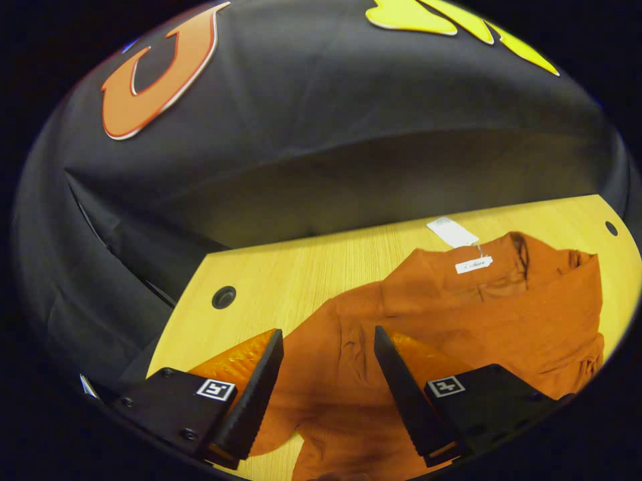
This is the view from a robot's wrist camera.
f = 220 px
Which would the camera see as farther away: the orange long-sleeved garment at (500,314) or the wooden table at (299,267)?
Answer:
wooden table
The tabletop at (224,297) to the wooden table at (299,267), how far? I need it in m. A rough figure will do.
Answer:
0.16
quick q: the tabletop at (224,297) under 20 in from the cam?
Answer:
Yes.
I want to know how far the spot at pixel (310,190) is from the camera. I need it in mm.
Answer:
307
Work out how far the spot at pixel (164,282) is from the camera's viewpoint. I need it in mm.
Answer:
449
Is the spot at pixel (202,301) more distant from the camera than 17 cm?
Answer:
Yes.
